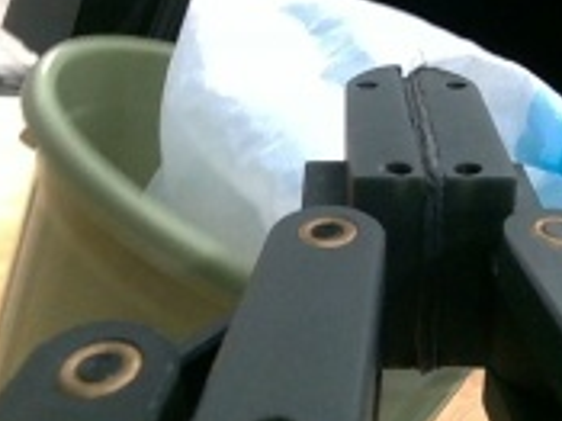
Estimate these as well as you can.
From this vantage point, how far off is point 277,300? Use a full sentence.
Point 277,300 lies at roughly 0.068 m from the camera.
Give the 3D distance separating point 27,284 and point 75,223. Use a full sentence.
Point 27,284 and point 75,223 are 0.049 m apart.
Which one is deeper in the image, point 544,75 or point 69,101? Use a full sentence.
Comparing point 544,75 and point 69,101, the more distant object is point 544,75.
Give the depth of point 130,216 relative to the camera. Use a full sentence.
From the lens, point 130,216 is about 0.194 m away.
Has point 521,242 got more than 0.2 m of space between it and the camera?
No.
At what distance from the camera does point 75,223 appear? Use a full sentence.
From the lens, point 75,223 is about 0.216 m away.
Kindly provide the distance between point 69,101 and point 277,300. Use a full sentence.
The direct distance between point 69,101 and point 277,300 works out to 0.230 m.
Determine the distance from point 544,75 to point 521,242. Use a full sentence.
As the crow flies, point 544,75 to point 521,242 is 1.357 m.
